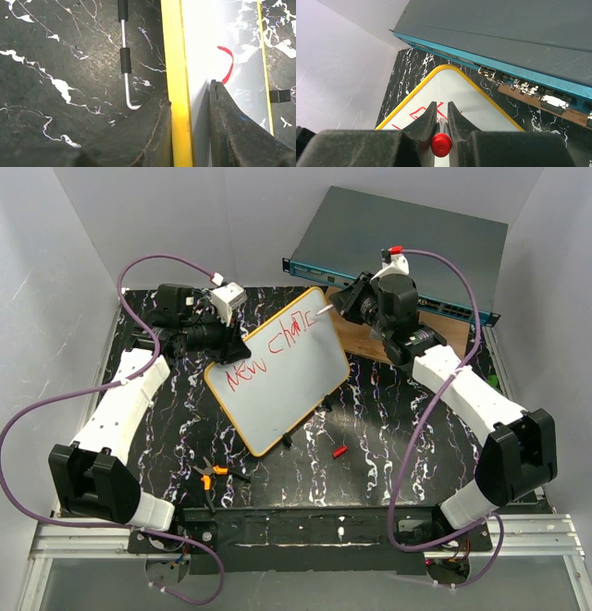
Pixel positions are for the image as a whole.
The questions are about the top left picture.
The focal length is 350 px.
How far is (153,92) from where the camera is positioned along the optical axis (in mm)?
376

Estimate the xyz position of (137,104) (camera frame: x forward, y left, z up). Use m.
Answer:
(0.375, 0.009, -0.021)

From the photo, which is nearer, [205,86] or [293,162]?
[293,162]

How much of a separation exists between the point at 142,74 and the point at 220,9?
202mm

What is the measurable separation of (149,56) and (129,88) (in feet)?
0.131

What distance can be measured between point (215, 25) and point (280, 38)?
0.826 feet

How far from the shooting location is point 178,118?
11.8cm

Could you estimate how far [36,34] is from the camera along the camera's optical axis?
369mm

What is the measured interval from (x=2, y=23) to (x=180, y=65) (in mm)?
300

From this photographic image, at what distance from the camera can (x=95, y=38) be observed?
37.2 centimetres

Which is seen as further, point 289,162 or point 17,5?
point 17,5

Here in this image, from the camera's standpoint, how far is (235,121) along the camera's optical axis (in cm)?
9.9

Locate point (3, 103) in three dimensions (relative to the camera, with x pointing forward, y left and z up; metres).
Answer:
(0.366, 0.139, -0.018)

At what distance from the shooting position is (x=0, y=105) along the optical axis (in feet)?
1.201

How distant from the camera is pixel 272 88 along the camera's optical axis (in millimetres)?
384

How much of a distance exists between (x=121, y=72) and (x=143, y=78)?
24mm

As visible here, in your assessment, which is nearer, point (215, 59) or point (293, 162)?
point (293, 162)

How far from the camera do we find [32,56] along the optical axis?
368 mm

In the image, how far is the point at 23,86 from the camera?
36.7 cm

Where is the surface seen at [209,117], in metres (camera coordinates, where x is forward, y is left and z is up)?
(0.138, -0.025, -0.014)

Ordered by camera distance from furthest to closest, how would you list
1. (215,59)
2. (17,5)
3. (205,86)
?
(17,5), (215,59), (205,86)

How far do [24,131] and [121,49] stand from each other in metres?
0.124

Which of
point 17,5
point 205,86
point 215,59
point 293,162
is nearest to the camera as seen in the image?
point 293,162
